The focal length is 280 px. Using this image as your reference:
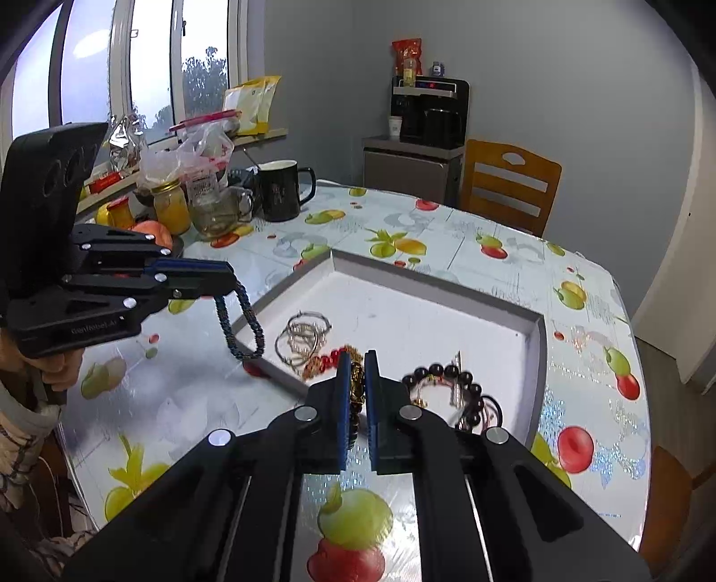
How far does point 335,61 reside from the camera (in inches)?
42.75

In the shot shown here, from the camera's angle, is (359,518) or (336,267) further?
(336,267)

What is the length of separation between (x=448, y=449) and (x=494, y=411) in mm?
196

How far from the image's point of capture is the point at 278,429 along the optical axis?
72 mm

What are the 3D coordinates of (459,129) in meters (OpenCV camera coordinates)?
(0.491, -0.768, 1.055)

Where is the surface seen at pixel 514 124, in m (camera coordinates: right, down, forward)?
(0.746, -0.786, 0.939)

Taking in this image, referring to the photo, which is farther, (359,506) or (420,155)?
(420,155)

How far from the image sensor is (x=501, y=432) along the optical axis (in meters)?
0.066

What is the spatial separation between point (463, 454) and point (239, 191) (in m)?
0.563

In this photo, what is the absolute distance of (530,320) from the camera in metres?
0.272

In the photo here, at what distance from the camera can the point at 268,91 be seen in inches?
33.56

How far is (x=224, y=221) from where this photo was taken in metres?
0.494

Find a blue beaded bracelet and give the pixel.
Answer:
(239, 325)

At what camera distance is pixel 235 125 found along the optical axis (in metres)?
0.872

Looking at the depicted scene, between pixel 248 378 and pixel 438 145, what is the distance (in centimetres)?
122.5

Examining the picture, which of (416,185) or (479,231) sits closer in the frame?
(479,231)

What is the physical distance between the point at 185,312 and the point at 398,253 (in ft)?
1.097

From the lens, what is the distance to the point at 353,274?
0.378 meters
